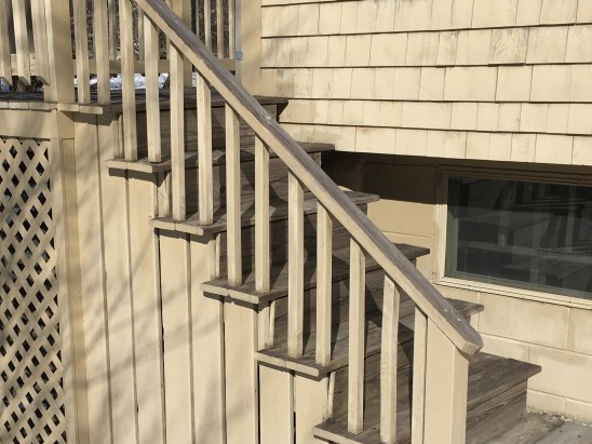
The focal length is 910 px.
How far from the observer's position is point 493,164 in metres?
5.00

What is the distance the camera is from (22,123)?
3.86 m

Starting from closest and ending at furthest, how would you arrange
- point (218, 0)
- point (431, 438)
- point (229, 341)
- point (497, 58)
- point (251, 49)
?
point (431, 438) < point (229, 341) < point (497, 58) < point (251, 49) < point (218, 0)

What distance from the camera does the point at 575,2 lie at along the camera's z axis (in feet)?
13.3

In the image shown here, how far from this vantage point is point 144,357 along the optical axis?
375cm

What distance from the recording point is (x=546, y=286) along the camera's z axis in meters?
4.96

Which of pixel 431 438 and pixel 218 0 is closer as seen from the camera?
pixel 431 438

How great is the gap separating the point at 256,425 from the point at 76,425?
3.42 ft

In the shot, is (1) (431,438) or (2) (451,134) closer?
(1) (431,438)

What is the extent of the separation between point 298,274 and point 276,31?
224 centimetres

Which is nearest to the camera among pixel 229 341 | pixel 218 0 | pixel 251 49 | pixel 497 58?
pixel 229 341

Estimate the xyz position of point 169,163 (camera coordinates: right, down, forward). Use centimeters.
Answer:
(-50, -23, 355)

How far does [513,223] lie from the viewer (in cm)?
504

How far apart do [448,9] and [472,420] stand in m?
1.95

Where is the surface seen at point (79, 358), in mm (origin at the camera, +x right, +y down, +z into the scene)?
(-958, 602, 3940)

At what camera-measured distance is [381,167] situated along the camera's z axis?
5.43 m

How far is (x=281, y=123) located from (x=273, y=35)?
50 centimetres

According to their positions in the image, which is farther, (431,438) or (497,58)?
(497,58)

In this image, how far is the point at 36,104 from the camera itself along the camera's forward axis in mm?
3796

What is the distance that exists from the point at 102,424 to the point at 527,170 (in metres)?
2.57

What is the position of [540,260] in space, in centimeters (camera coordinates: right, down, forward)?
(131, 21, 497)

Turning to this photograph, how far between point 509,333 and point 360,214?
2.39m

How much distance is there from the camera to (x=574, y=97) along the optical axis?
13.5 ft
